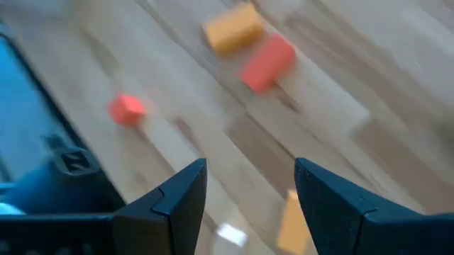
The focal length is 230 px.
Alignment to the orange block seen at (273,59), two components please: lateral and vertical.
Right 33 millimetres, then up 38 millimetres.
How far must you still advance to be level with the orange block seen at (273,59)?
~154 millimetres.
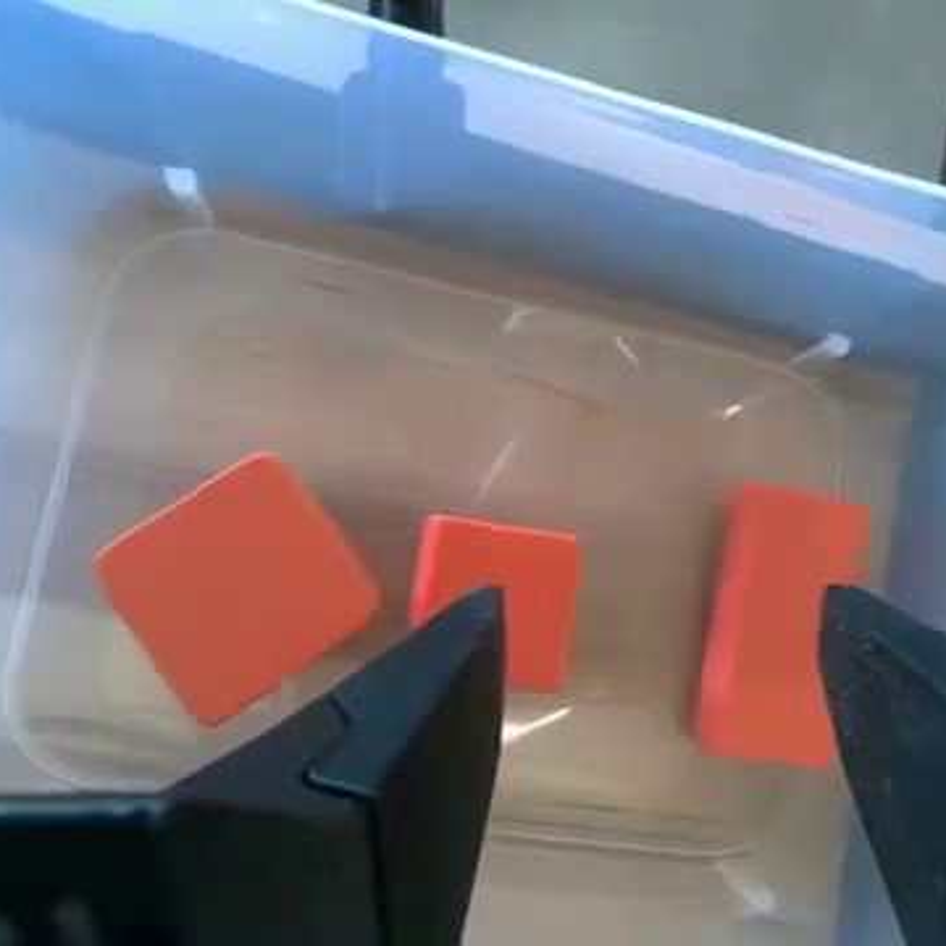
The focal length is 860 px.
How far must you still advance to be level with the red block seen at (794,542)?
~85 millimetres.
